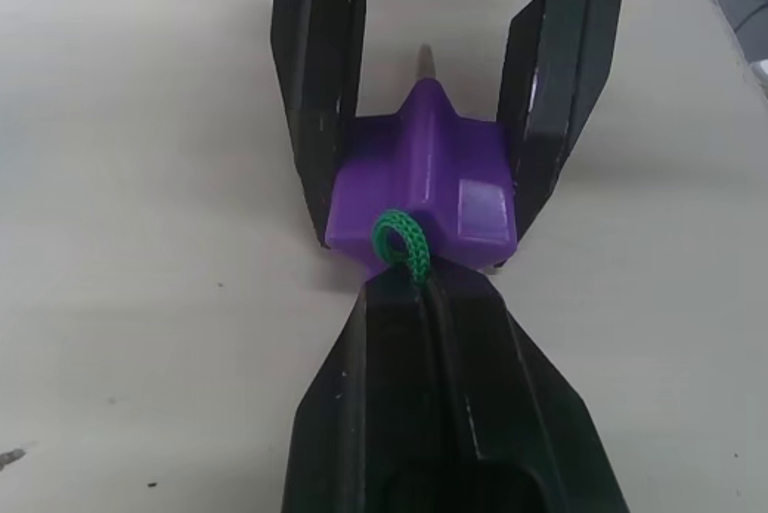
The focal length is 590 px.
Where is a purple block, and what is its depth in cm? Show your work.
Pixel: (427, 161)
Opposite edges: (337, 178), (508, 171)
Size in the image = sqrt((508 - 337)**2 + (178 - 171)**2) = 171 px
True size ~ 3.0 cm
Depth = focal length * true size / size in the image = 590 * 3.0 / 171 = 10.4 cm
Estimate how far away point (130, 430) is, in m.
0.096
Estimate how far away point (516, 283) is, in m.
0.115
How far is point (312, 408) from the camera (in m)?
0.068
